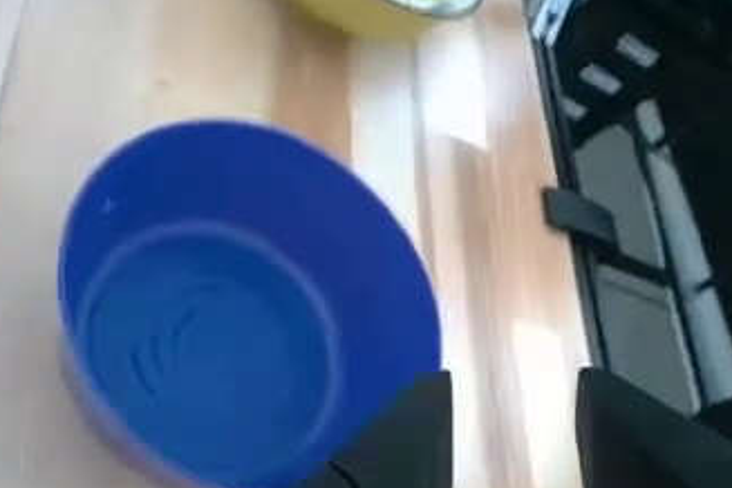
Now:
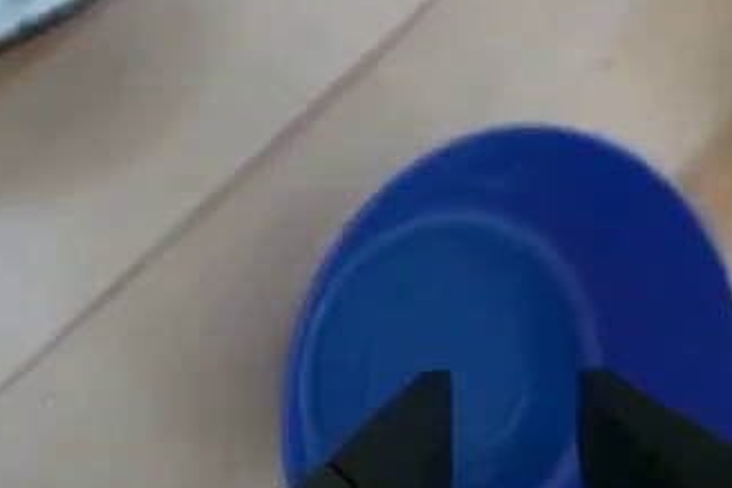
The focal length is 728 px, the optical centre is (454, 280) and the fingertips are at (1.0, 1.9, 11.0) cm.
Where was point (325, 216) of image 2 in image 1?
[34, 293]
